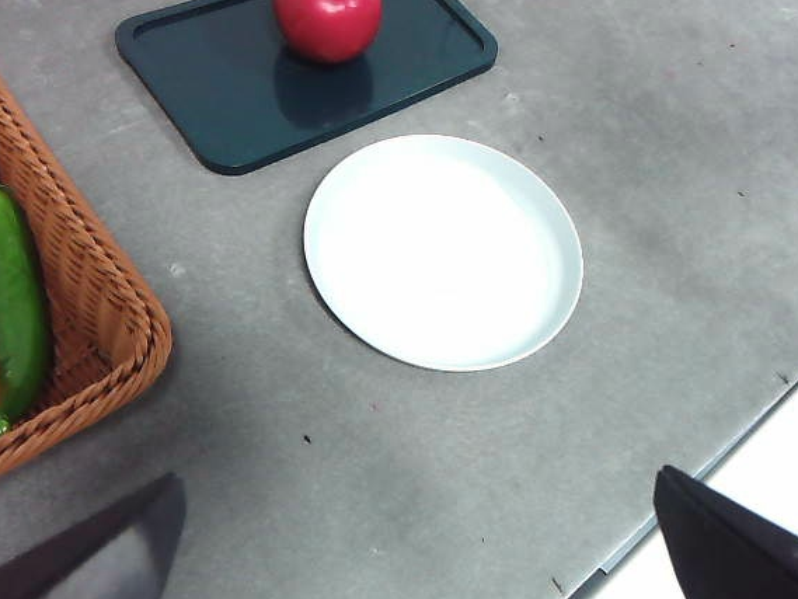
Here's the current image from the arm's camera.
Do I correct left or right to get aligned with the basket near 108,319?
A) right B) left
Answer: B)
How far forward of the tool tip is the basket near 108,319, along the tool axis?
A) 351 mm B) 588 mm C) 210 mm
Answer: C)
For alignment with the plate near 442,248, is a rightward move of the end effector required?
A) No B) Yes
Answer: B)
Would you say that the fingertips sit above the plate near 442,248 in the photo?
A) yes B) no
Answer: B)
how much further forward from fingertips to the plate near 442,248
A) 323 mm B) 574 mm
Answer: A)
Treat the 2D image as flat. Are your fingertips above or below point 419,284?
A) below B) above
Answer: A)
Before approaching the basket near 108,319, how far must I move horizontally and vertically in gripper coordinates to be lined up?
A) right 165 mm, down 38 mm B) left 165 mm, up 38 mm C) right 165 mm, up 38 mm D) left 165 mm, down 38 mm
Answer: D)
